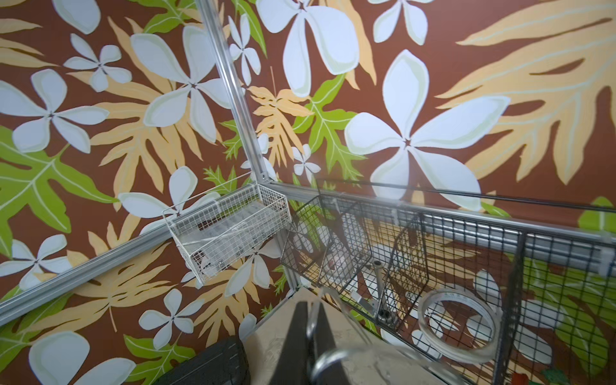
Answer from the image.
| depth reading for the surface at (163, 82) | 52 cm. |
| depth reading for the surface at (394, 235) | 41 cm. |
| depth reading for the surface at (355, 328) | 60 cm. |
